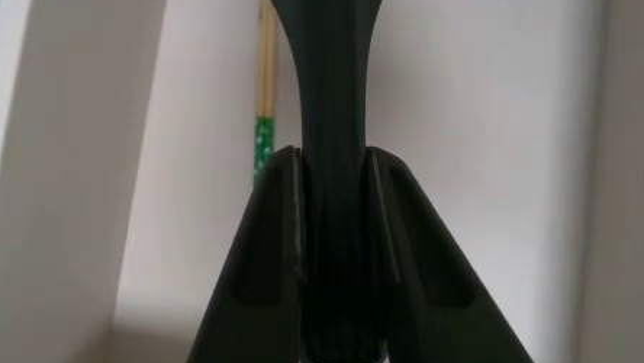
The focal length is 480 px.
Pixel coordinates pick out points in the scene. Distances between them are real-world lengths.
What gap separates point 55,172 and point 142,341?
14.9cm

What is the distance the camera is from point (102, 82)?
303 millimetres

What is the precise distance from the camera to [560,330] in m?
0.32

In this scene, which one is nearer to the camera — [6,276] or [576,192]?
[6,276]

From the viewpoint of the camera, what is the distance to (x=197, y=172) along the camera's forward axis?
1.172 ft

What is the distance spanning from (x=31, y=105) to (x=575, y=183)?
1.128ft

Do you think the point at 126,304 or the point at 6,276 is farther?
the point at 126,304

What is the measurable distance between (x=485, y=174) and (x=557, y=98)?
77 mm

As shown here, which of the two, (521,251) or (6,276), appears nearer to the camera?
(6,276)

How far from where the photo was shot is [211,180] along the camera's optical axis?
357 mm

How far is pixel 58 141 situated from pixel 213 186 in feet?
0.38

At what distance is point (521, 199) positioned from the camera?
34.6cm

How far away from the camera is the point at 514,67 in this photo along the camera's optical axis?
0.35 meters

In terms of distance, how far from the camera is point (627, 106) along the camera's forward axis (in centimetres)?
29.6

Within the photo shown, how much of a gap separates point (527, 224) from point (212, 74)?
25.5 cm

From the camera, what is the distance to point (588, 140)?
0.34 meters

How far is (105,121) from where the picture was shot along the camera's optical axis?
312mm

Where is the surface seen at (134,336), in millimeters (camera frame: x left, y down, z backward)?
(141, 116, -351)

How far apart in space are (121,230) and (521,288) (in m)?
0.29

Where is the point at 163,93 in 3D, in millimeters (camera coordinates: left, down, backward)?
(124, -68, -361)

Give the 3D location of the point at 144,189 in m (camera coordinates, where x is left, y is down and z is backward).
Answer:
(0.137, 0.006, -0.357)
